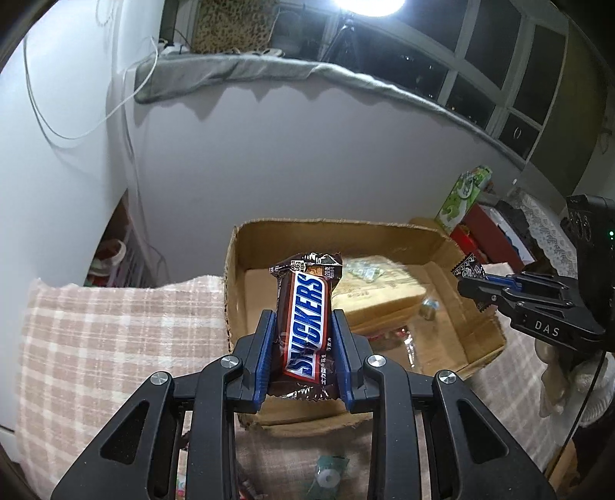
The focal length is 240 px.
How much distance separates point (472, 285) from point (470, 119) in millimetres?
1928

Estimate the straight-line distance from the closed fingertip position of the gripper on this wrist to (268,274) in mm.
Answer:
114

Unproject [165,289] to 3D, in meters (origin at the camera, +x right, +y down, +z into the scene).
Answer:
(-0.134, 0.032, 0.201)

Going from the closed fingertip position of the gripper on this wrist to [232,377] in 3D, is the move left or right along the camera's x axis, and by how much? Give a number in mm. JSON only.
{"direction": "left", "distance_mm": 24}

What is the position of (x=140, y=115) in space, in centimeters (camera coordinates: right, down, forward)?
(-37.0, -31.9, 37.1)

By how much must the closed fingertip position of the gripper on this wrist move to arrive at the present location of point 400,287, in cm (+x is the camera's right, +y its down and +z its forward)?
(8.4, -0.9, 5.9)

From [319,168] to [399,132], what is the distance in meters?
0.25

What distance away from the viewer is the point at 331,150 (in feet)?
1.86

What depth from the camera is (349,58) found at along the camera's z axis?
0.48 m

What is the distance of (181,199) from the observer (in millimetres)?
573

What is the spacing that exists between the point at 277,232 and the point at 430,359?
0.20m

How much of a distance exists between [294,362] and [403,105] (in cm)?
65.6

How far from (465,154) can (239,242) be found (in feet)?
2.78

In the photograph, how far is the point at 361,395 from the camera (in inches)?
2.63

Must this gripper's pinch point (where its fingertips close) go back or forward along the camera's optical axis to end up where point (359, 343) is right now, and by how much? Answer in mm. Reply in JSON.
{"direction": "back", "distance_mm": 38}

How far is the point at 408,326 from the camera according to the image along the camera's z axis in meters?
0.23

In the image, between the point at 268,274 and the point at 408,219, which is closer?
the point at 268,274

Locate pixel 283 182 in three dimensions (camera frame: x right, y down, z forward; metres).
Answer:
(-0.053, -0.199, 0.611)

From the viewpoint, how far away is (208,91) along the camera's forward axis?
0.39 metres

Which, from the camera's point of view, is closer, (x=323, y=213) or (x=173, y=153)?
(x=173, y=153)

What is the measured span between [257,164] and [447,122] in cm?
58.6

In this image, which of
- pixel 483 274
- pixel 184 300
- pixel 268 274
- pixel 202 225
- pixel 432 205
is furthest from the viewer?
pixel 432 205

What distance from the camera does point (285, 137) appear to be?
0.52 metres

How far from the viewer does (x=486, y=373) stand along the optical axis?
0.663 ft

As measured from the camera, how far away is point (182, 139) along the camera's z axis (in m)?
0.45

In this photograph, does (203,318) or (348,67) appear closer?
(203,318)

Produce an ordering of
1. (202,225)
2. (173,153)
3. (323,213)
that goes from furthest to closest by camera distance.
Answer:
(323,213)
(202,225)
(173,153)
